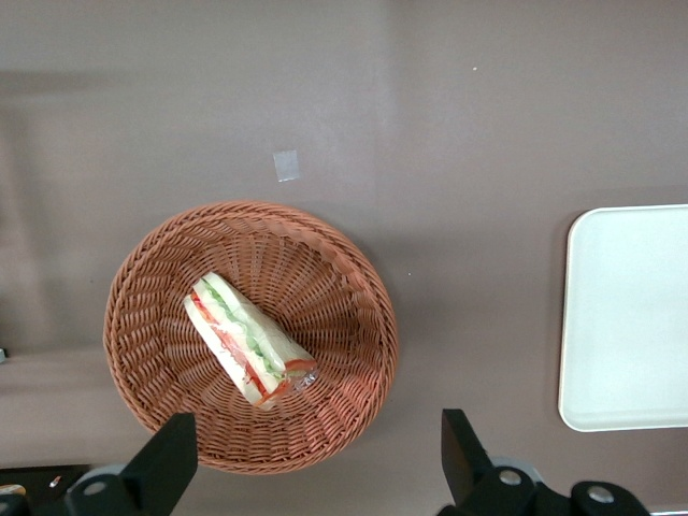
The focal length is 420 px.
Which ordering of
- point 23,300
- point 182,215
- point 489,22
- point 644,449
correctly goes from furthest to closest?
point 644,449 > point 23,300 > point 489,22 > point 182,215

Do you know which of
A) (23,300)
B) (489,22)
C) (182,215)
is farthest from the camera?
(23,300)

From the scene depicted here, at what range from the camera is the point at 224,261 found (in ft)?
1.463

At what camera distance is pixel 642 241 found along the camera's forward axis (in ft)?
1.506

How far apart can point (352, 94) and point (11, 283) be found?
430mm

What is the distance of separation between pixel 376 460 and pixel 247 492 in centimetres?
16.6

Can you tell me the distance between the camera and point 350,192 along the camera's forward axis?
449mm

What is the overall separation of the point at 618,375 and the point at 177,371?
51.3 cm

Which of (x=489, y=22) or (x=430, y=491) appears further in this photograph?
(x=430, y=491)

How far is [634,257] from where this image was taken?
46.2cm

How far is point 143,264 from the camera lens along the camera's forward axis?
40.6cm

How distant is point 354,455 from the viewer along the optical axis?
1.669ft

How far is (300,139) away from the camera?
438 mm

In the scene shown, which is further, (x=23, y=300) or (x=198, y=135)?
(x=23, y=300)

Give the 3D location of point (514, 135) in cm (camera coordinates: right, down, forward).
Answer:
(17.7, -13.6, 44.0)

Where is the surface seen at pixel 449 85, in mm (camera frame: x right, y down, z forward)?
(106, -185, 430)

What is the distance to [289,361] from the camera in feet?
1.228

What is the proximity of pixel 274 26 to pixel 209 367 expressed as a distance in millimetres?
367

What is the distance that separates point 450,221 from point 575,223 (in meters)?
0.136

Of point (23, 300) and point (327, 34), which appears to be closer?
point (327, 34)

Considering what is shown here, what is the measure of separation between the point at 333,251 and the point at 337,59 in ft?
0.646

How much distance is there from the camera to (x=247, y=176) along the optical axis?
1.459 ft

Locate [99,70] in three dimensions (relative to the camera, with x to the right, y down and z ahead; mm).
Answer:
(-253, -198, 423)
